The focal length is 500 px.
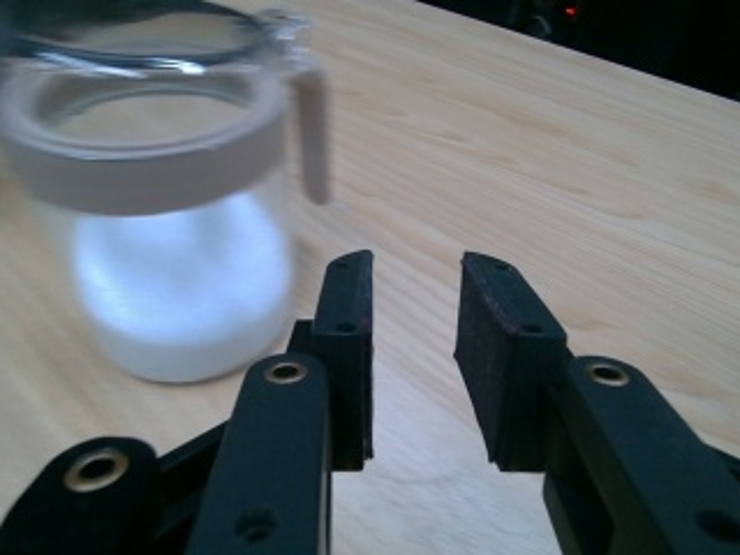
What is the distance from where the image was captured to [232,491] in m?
0.052

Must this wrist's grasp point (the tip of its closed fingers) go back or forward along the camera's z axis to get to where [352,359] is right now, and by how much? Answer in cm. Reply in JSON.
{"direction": "back", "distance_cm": 3.6}

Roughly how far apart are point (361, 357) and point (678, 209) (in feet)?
0.909

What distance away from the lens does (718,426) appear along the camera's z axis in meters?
0.180

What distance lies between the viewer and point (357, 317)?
8.1 centimetres

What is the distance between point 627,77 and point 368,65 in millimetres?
225

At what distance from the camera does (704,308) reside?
0.740 feet

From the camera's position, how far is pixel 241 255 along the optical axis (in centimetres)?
15.9

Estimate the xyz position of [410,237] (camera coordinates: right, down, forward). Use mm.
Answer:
(20, -20, 248)

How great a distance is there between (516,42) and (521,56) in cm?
3.6

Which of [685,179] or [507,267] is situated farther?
[685,179]

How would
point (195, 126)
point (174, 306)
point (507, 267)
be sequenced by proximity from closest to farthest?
point (507, 267) < point (195, 126) < point (174, 306)

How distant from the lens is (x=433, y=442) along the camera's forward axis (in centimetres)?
16.9

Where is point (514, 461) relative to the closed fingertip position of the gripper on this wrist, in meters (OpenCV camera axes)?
(0.014, 0.022, -0.030)

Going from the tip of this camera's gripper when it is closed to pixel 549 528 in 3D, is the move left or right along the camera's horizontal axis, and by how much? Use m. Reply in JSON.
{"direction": "right", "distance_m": 0.044}

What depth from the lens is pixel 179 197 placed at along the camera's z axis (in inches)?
5.28

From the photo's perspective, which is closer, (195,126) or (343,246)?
(195,126)

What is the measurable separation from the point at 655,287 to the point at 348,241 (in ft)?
0.481

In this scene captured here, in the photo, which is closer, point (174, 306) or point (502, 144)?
point (174, 306)

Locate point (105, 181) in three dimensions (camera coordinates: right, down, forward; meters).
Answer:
(-0.066, -0.024, 0.126)

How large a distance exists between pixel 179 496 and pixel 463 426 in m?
0.125

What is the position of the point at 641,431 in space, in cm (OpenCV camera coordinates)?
(3.3, 1.9, 6.1)

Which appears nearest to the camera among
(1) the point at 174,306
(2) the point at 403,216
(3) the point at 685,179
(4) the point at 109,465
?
(4) the point at 109,465

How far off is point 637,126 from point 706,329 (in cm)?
20.1

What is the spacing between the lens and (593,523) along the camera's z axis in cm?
6.4

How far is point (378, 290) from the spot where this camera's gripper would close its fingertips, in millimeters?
108

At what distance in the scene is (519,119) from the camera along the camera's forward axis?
0.353 meters
